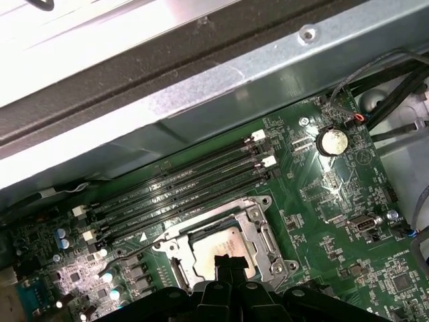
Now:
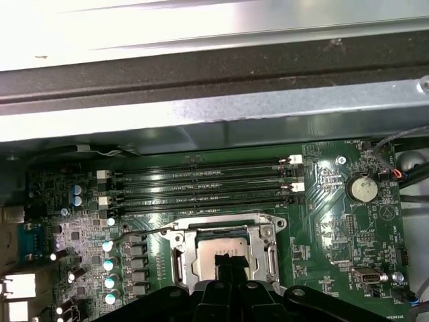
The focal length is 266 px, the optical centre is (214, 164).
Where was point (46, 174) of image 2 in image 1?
[27, 227]
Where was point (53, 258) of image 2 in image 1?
[60, 305]
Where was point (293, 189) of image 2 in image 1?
[265, 165]
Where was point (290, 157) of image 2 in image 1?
[252, 135]
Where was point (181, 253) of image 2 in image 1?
[180, 260]
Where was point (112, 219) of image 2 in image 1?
[103, 250]
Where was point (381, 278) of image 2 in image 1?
[376, 222]
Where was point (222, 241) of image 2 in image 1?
[214, 236]
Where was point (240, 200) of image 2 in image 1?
[220, 191]
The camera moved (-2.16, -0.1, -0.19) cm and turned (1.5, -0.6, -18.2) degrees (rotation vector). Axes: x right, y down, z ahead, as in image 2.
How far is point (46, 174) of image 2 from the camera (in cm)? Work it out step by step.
Same point in image 1: (27, 227)
Lens distortion: small
With the camera's turn undone = (27, 227) rotated by (-1.5, 0.6, 18.2) degrees = (19, 173)
Shift in x = 19 - 46 = -27 px
Pixels from centre = 19 - 214 = -195 px
Depth = (focal length * move right - pixels from centre * move ahead) / shift = (266 * (-2.16) - (-195) * (-0.19)) / (-27) = (-574.56 - 37.05) / (-27) = -611.61 / (-27) = 22.7 cm
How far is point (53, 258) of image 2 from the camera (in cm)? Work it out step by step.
Same point in image 1: (60, 305)
Lens distortion: small
With the camera's turn undone = (60, 305) rotated by (-1.5, 0.6, 18.2) degrees = (24, 258)
Shift in x = 24 - 53 = -29 px
Pixels from centre = 24 - 214 = -190 px
Depth = (focal length * move right - pixels from centre * move ahead) / shift = (266 * (-2.16) - (-190) * (-0.19)) / (-29) = (-574.56 - 36.1) / (-29) = -610.66 / (-29) = 21.1 cm
